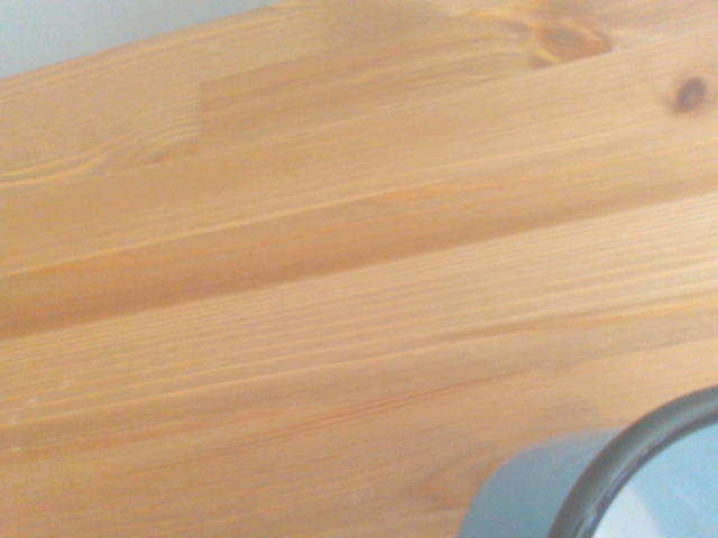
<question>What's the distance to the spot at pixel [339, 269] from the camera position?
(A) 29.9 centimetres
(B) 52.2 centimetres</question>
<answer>(A) 29.9 centimetres</answer>
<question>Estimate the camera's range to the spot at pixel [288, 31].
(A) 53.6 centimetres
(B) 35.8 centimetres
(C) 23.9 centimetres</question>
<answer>(B) 35.8 centimetres</answer>
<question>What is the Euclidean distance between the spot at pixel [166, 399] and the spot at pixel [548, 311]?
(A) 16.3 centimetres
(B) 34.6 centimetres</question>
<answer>(A) 16.3 centimetres</answer>
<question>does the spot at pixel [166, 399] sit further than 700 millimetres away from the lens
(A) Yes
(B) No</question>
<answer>(B) No</answer>
